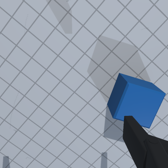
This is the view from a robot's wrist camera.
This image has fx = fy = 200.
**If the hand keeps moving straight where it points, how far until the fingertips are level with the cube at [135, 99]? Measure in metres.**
Still 0.027 m.

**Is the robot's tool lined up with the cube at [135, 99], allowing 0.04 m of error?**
No.

